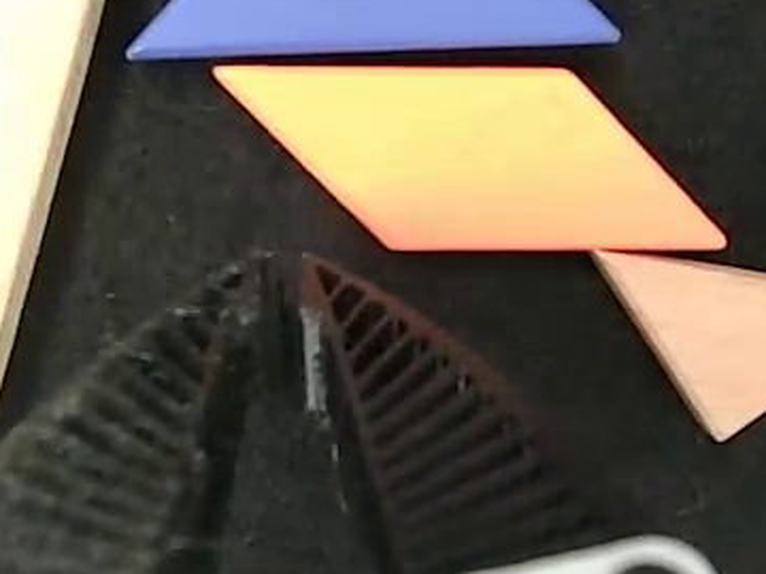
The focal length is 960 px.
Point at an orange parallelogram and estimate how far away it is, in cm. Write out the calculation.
Position in the image: (471, 158)
Endpoints: (469, 249), (470, 66)
Apparent size = sqrt((470 - 469)^2 + (249 - 66)^2) = 183 px
True size ≈ 2.6 cm
Depth = focal length * true size / apparent size = 960 * 2.6 / 183 = 13.6 cm
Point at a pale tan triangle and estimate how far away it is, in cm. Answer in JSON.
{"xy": [747, 328], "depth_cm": 14.1}
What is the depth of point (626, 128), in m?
0.143
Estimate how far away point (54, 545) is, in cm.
8.3
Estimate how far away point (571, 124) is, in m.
0.134
